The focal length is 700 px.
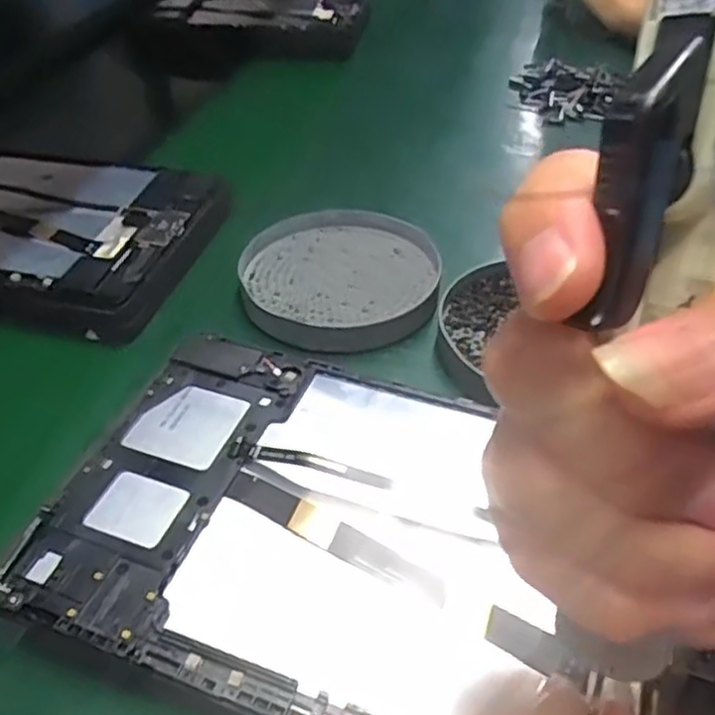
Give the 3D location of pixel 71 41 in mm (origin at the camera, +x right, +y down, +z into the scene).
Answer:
(-589, -650, 1435)

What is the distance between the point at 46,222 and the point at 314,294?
0.184 meters

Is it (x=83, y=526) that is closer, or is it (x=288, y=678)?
(x=288, y=678)

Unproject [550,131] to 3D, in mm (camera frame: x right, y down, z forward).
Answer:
(159, -186, 575)

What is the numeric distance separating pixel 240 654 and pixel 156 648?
28 mm

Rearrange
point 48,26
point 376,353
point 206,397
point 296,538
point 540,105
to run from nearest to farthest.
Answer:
point 296,538
point 206,397
point 376,353
point 540,105
point 48,26

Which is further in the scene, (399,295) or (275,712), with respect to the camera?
(399,295)

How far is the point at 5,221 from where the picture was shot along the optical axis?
44.6 centimetres

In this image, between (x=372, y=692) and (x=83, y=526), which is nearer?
(x=372, y=692)

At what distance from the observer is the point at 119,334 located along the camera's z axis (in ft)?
1.286

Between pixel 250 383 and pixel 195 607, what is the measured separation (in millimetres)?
109

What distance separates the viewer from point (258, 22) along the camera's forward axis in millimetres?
762

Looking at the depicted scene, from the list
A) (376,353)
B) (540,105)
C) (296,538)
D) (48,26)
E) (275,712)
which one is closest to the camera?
(275,712)

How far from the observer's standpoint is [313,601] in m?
0.243

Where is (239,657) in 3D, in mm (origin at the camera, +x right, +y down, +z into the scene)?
(-38, 98, 227)

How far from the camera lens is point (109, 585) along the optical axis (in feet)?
0.807

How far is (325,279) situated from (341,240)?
41mm

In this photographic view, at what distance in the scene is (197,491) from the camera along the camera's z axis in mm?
277

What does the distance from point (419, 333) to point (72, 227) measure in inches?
9.14

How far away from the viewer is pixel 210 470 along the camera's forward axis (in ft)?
0.933

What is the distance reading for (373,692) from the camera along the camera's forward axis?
0.221m

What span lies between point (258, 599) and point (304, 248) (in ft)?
0.799

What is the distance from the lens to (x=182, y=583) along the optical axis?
0.809 ft
